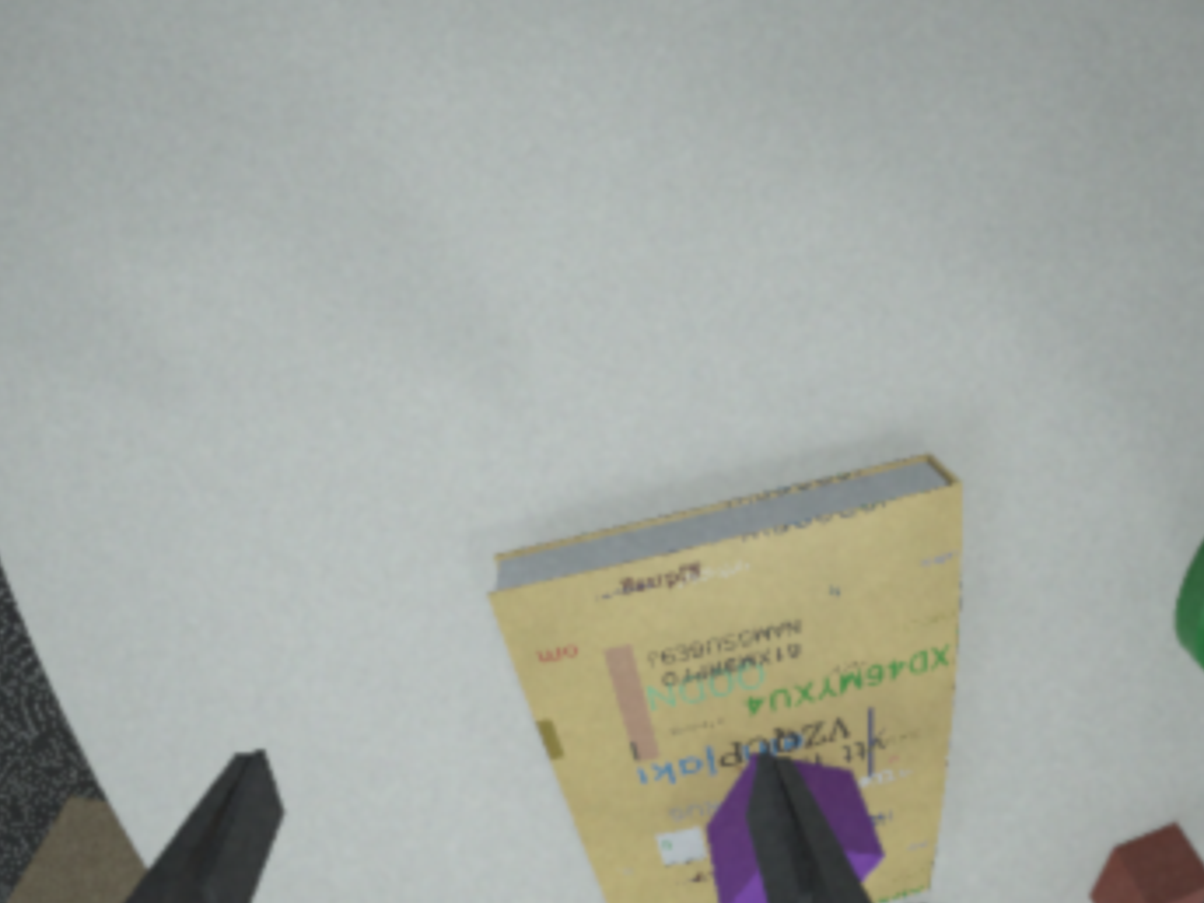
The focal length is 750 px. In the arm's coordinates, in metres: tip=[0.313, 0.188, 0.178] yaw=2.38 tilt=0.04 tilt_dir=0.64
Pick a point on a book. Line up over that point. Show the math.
Book: pixel (743, 670)
Where the gripper would land: (532, 510)
Offset right in the image: about 0.066 m
Offset up in the image: about -0.045 m
Image right, in the arm's axes = (cos(yaw), sin(yaw)) = (cos(2.38), sin(2.38)) = (-0.724, 0.690)
Image up, in the arm's axes = (-sin(yaw), cos(yaw)) = (-0.690, -0.724)
Move = offset right * image right + offset up * image up = 0.066 * (-0.724, 0.690) + (-0.045) * (-0.690, -0.724) = (-0.017, 0.078) m
Target = tip + move = (0.313, 0.188) + (-0.017, 0.078) = (0.296, 0.266) m
Length of the move = sqrt((-0.017)^2 + 0.078^2) = 0.080 m
Lined up already (within 0.02 m)? 0.080 >= 0.02, so no
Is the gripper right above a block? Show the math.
Block: pixel (1149, 890)
Where the gripper would land: (532, 510)
Offset right in the image: about 0.334 m
Offset up in the image: about -0.217 m
Image right, in the arm's axes = (cos(yaw), sin(yaw)) = (cos(2.38), sin(2.38)) = (-0.724, 0.690)
Image up, in the arm's axes = (-sin(yaw), cos(yaw)) = (-0.690, -0.724)
Move = offset right * image right + offset up * image up = 0.334 * (-0.724, 0.690) + (-0.217) * (-0.690, -0.724) = (-0.092, 0.388) m
Target = tip + move = (0.313, 0.188) + (-0.092, 0.388) = (0.221, 0.576) m
Length of the move = sqrt((-0.092)^2 + 0.388^2) = 0.399 m
Lined up (within 0.02 m)? 0.399 >= 0.02, so no
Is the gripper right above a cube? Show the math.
Cube: pixel (736, 845)
Where the gripper would land: (532, 510)
Offset right in the image: about 0.068 m
Offset up in the image: about -0.103 m
Image right, in the arm's axes = (cos(yaw), sin(yaw)) = (cos(2.38), sin(2.38)) = (-0.724, 0.690)
Image up, in the arm's axes = (-sin(yaw), cos(yaw)) = (-0.690, -0.724)
Move = offset right * image right + offset up * image up = 0.068 * (-0.724, 0.690) + (-0.103) * (-0.690, -0.724) = (0.022, 0.121) m
Target = tip + move = (0.313, 0.188) + (0.022, 0.121) = (0.335, 0.309) m
Length of the move = sqrt(0.022^2 + 0.121^2) = 0.123 m
Lined up (within 0.02 m)? 0.123 >= 0.02, so no
